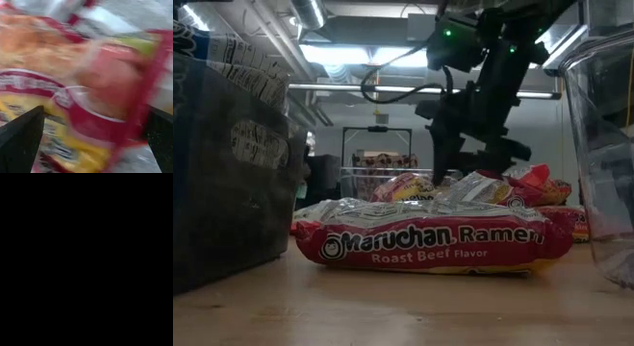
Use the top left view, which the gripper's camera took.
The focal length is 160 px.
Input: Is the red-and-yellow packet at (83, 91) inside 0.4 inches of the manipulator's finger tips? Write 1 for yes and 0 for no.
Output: 0
